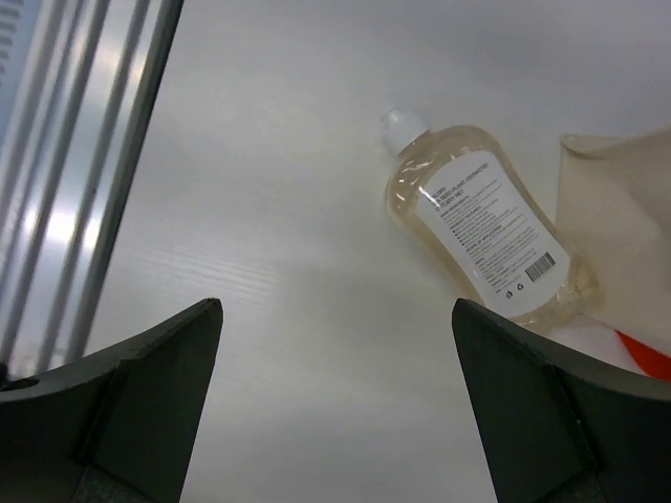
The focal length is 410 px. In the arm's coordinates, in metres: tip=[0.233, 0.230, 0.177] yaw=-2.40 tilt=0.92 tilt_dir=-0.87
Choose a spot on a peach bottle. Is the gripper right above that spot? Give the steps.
Peach bottle: at (480, 228)
Where the gripper would land: (327, 291)
Gap right in the picture ≈ 0.103 m
Gap up in the picture ≈ 0.043 m
Picture right, in the arm's axes = (cos(yaw), sin(yaw)) = (cos(-2.40), sin(-2.40)) = (-0.737, -0.675)
Picture up, in the arm's axes = (-sin(yaw), cos(yaw)) = (0.675, -0.737)
Move = gap right × picture right + gap up × picture up = 0.103 × (-0.737, -0.675) + 0.043 × (0.675, -0.737) = (-0.047, -0.101) m
Target = tip + move = (0.233, 0.230) + (-0.047, -0.101) = (0.186, 0.129) m
Length of the move = √((-0.047)² + (-0.101)²) = 0.111 m
Lined up (within 0.02 m)? 0.111 ≥ 0.02, so no
